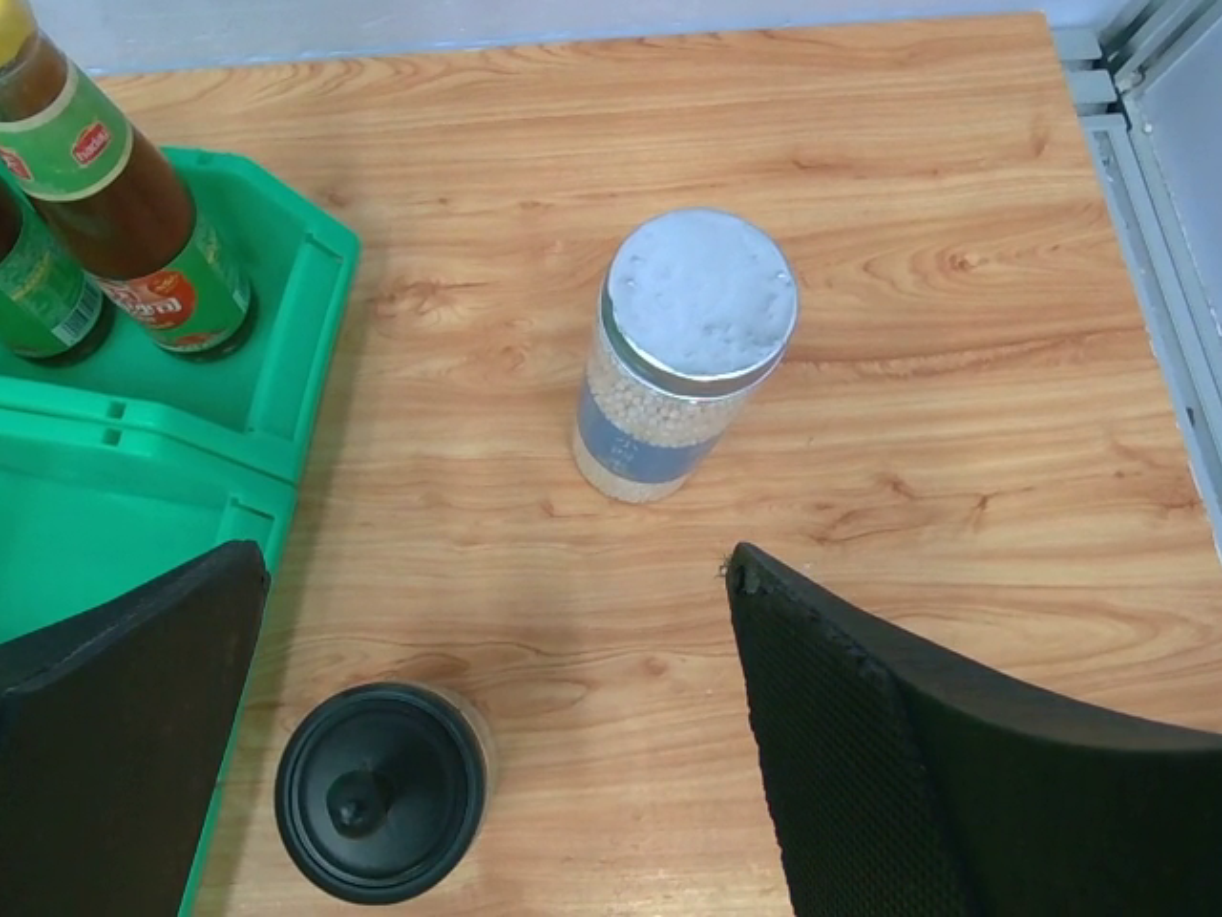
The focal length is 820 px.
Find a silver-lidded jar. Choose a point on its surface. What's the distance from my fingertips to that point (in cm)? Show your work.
Where the fingertips would meet: pixel (486, 561), depth ≈ 14.9 cm
Silver-lidded jar: pixel (697, 295), depth ≈ 24.0 cm
Ahead = object depth - fingertip depth = 24.0 - 14.9 = 9.1 cm
Right of the fingertips ≈ 5.8 cm
Down from the fingertips ≈ -6.6 cm
Total distance = √(ahead² + right² + down²) = √(9.1² + 5.8² + (-6.6)²) = 12.6 cm
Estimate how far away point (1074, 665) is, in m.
0.353
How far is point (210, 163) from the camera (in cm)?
33.7
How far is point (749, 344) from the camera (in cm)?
23.6
